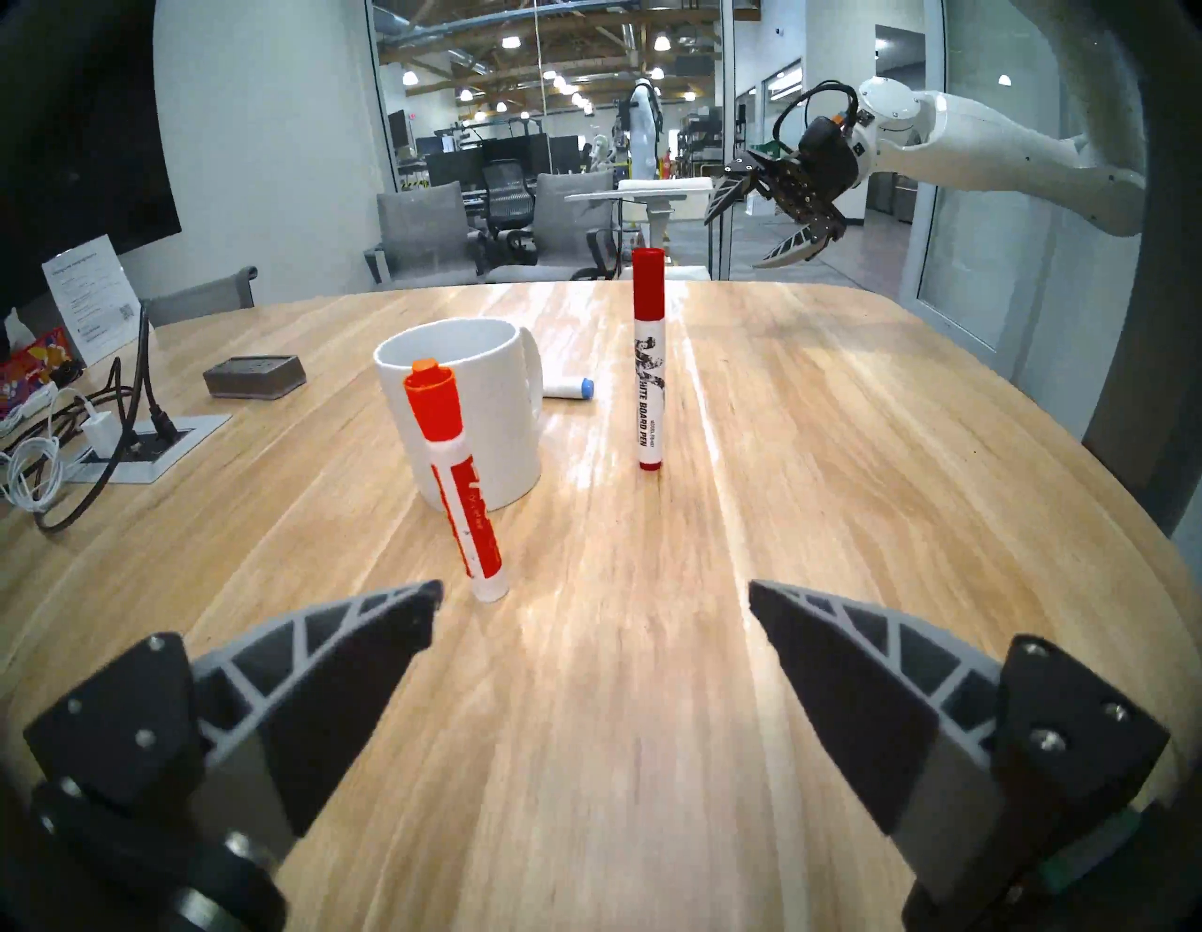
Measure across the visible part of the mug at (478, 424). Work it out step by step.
Actual span ≈ 12.5 cm
Opposite edges: (444, 319), (505, 504)
Span in the image = √((505 − 444)² + (504 − 319)²) = 195 px
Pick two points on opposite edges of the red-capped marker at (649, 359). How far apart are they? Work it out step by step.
Actual span ≈ 13.3 cm
Opposite edges: (648, 248), (650, 470)
Span in the image = √((650 − 648)² + (470 − 248)²) = 222 px
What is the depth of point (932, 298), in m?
2.15
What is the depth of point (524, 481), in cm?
28.5
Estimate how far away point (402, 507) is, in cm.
28.4
